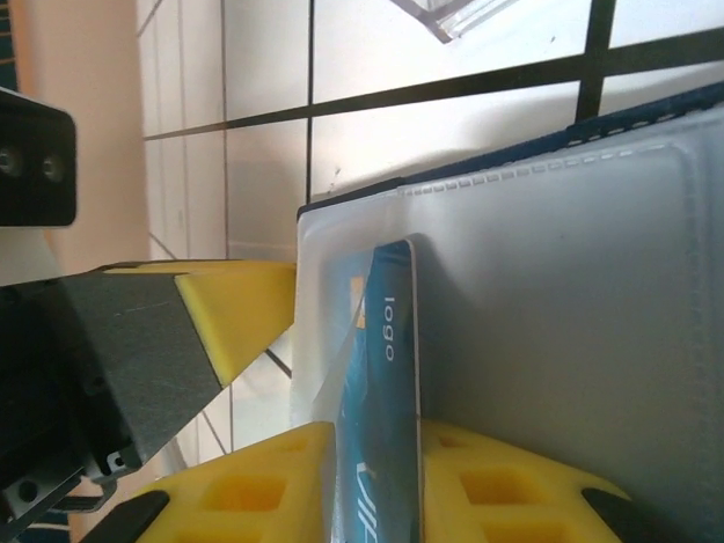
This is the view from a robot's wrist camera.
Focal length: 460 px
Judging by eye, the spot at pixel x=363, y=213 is one hundred eighteen millimetres from the camera.
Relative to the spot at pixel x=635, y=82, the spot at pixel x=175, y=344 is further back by sixty-six millimetres.
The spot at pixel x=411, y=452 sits eighty-two millimetres from the camera.
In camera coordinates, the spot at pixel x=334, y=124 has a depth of one hundred thirty-eight millimetres.
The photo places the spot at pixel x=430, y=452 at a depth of seventy-four millimetres.
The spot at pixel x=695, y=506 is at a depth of sixty millimetres.
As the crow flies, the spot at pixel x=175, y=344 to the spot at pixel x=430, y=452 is eighty-six millimetres.
